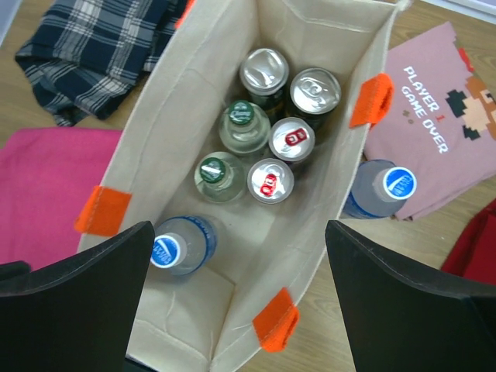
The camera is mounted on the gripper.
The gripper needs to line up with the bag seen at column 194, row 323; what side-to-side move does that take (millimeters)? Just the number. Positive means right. -44
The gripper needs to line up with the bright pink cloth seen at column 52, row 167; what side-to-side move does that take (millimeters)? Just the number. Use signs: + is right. -299
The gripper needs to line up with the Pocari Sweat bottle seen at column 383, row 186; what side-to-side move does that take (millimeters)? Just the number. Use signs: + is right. +124
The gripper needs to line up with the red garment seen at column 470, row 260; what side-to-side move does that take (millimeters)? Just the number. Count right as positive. +322
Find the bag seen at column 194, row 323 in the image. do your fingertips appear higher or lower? higher
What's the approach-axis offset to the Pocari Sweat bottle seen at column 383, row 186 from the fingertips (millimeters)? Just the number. 90
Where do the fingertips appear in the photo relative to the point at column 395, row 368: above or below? above
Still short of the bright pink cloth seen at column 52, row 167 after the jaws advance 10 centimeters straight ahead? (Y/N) Y
